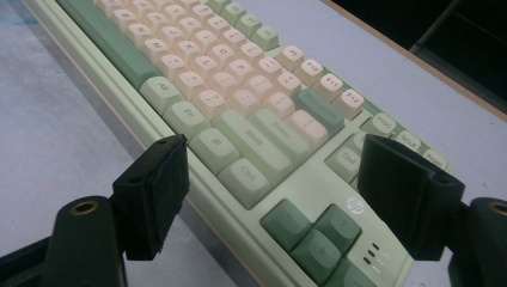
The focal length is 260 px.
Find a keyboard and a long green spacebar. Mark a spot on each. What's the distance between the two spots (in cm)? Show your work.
Keyboard: pixel (197, 74), depth ~ 16.8 cm
Long green spacebar: pixel (136, 68), depth ~ 15.1 cm
Gap across the image ~ 3.2 cm
Depth gap = 16.8 - 15.1 = 1.7 cm
Total distance = sqrt(gap across the image**2 + depth gap**2) = sqrt(3.2**2 + 1.7**2) = 3.6 cm
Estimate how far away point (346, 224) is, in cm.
12.5
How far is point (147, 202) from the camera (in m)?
0.065
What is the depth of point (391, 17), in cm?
145.0
